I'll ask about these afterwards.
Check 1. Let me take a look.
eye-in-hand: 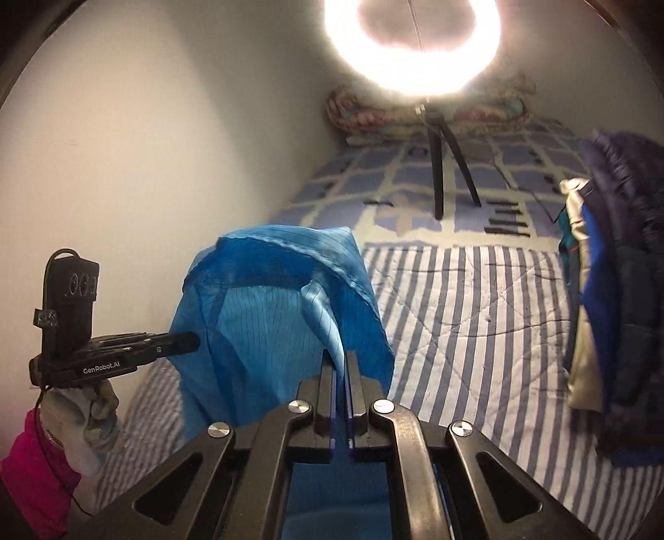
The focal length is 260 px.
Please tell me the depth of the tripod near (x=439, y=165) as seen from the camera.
406 millimeters
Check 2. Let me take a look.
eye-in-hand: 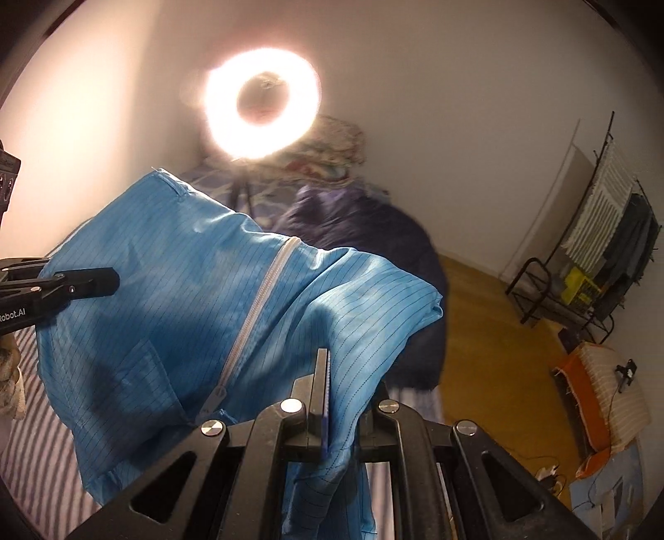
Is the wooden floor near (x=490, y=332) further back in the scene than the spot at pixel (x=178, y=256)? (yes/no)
yes
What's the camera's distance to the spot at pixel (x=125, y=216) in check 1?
360 millimeters
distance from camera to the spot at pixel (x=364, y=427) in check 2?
75 millimeters
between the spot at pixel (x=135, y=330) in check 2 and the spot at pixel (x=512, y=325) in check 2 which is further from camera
the spot at pixel (x=512, y=325) in check 2
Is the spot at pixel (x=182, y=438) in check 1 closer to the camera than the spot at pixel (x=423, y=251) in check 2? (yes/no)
yes
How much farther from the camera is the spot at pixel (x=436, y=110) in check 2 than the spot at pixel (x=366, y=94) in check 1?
495 millimeters
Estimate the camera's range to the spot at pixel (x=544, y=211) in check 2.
1455 millimeters
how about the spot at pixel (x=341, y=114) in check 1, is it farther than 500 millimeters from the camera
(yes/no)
yes
